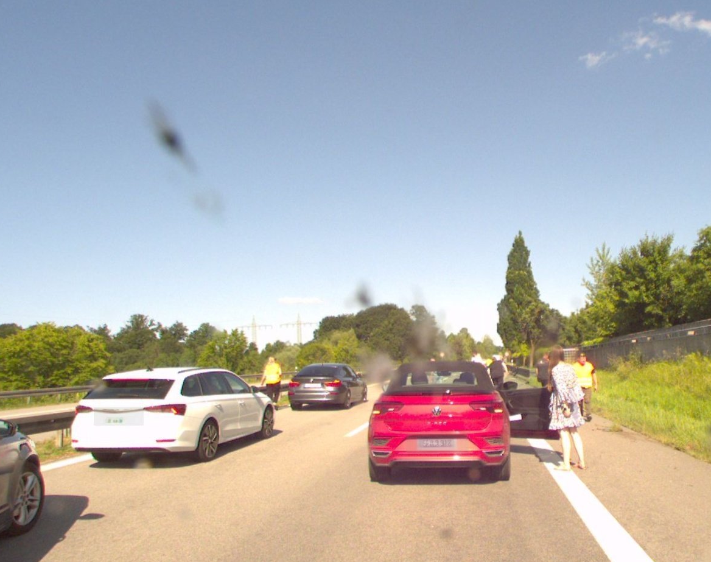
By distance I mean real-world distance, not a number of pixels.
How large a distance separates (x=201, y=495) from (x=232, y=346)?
69565 mm

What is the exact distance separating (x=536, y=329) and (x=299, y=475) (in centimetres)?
4803

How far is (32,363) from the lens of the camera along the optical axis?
4395 centimetres

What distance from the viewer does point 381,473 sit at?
722cm

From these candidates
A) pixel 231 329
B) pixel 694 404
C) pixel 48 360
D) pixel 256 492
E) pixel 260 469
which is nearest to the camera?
pixel 256 492

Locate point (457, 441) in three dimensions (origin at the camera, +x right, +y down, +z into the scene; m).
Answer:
(1.21, 1.85, 6.67)

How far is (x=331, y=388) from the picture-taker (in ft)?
59.3

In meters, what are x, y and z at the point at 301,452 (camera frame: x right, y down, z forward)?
(-0.87, 2.90, 10.09)

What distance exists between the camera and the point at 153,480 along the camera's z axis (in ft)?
26.5

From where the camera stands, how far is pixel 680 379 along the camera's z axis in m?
18.4

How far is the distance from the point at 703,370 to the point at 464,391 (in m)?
13.8

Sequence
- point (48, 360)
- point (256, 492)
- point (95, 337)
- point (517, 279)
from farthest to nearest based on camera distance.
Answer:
point (517, 279), point (95, 337), point (48, 360), point (256, 492)

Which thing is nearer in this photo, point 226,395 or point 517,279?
point 226,395

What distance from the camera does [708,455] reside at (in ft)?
25.8

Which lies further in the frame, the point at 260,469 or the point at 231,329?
the point at 231,329

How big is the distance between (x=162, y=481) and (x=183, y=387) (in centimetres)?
168

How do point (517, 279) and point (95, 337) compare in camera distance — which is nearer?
point (95, 337)

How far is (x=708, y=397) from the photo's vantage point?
47.0 ft

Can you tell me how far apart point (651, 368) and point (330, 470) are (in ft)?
60.3

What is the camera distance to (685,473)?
22.6 feet

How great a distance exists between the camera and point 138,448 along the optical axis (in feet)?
28.7

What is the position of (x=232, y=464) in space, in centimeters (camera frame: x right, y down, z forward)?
(-181, 277, 910)

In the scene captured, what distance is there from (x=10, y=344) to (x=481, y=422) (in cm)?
4444
